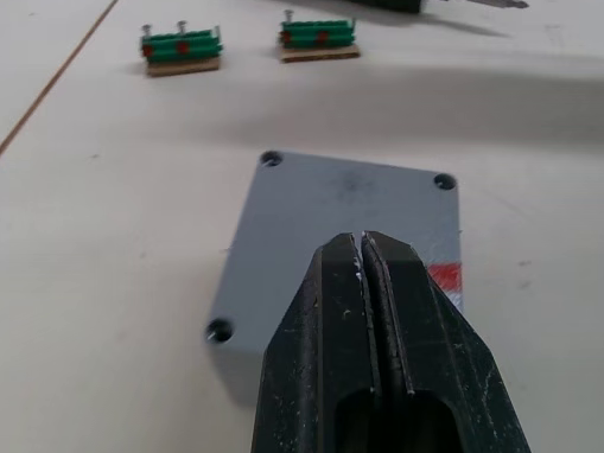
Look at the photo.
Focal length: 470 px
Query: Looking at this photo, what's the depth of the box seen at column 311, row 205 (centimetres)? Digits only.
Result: 15.2
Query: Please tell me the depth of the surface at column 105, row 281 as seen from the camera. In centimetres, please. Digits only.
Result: 19.7
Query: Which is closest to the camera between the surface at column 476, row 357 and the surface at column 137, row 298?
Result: surface at column 476, row 357
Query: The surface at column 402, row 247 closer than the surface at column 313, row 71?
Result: Yes
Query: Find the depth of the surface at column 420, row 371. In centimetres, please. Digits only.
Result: 6.0
